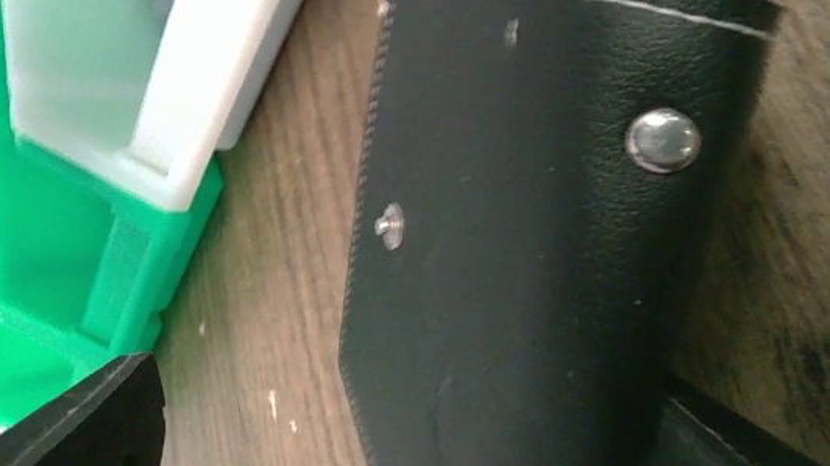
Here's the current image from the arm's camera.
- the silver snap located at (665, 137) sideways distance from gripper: Right by 3.0 centimetres
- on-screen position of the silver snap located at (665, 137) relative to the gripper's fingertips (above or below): Above
